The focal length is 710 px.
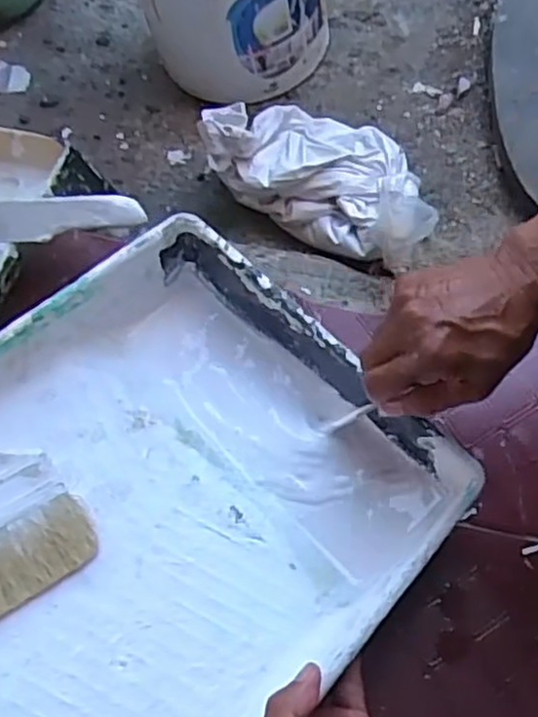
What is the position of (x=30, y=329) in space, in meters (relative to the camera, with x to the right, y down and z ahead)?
(-0.145, -0.017, 0.463)

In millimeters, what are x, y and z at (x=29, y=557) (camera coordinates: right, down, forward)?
(-132, 113, 414)

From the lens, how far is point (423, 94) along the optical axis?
697 mm

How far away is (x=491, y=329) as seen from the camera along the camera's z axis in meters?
0.363

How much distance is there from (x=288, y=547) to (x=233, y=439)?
88mm

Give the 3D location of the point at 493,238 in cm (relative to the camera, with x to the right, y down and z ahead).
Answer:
(20.2, -10.7, 61.5)

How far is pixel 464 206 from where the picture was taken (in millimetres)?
639

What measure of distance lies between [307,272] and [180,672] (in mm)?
326

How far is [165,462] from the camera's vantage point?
1.540 ft

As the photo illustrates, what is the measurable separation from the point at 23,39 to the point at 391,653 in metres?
0.708

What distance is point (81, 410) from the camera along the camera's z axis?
1.577ft

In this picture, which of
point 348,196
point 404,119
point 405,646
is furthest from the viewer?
point 404,119

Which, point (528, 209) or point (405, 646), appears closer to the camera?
point (405, 646)

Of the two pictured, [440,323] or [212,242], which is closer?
[440,323]

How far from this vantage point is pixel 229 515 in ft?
1.492

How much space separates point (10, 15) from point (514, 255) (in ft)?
2.118

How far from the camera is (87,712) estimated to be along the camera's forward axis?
1.267 ft

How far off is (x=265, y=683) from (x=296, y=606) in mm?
47

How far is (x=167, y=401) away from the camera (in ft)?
1.654

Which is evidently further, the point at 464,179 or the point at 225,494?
the point at 464,179

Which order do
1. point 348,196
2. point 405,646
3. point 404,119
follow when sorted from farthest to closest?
point 404,119
point 348,196
point 405,646

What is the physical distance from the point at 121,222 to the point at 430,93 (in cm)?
34.2

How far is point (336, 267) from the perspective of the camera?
59.6 centimetres
